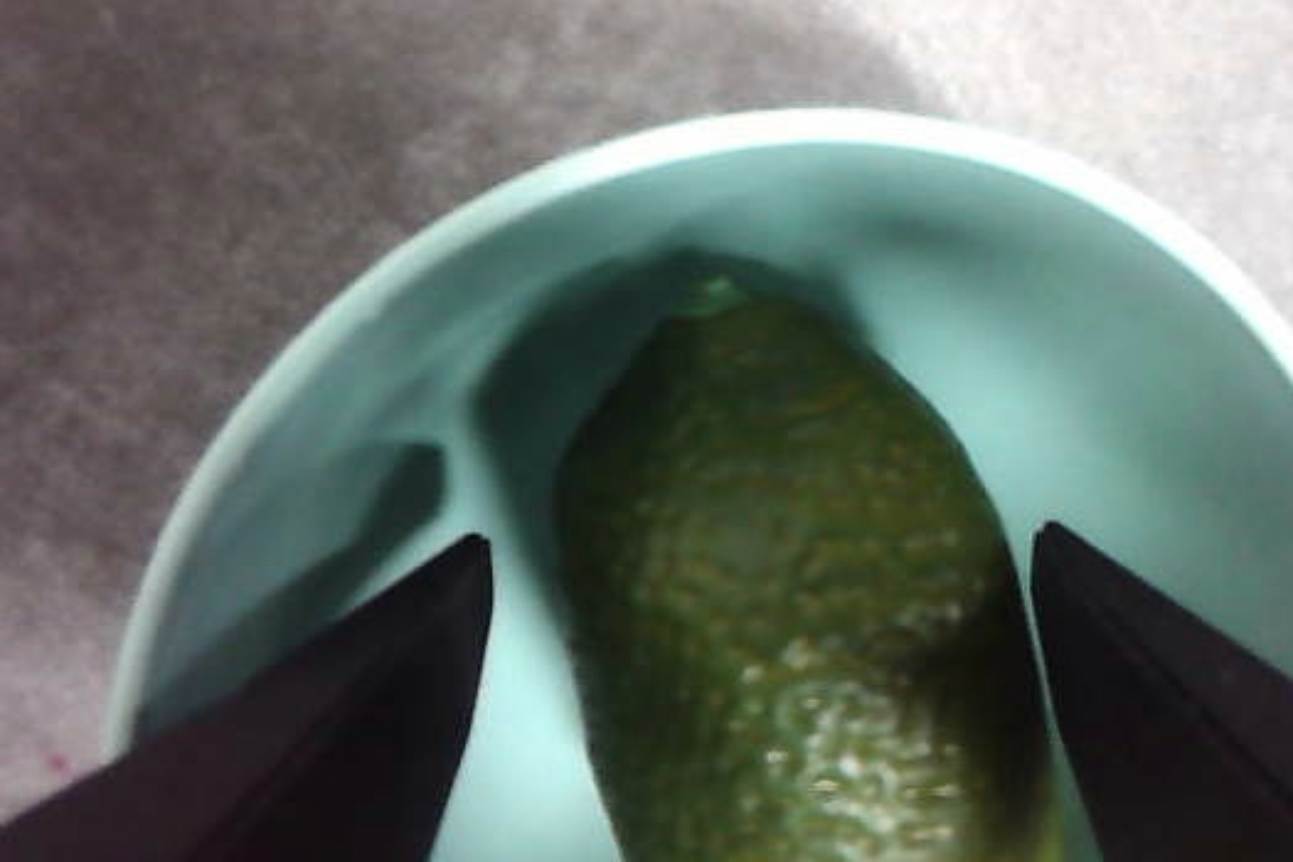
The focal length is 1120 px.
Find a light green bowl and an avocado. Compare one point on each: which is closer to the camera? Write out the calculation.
Light green bowl: pixel (1129, 395), depth ≈ 13.1 cm
Avocado: pixel (801, 629), depth ≈ 9.8 cm
Depths: 9.8 < 13.1
Closer to the camera: avocado
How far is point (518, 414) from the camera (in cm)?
14.5
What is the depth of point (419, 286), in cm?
9.9
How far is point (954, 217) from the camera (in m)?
0.12
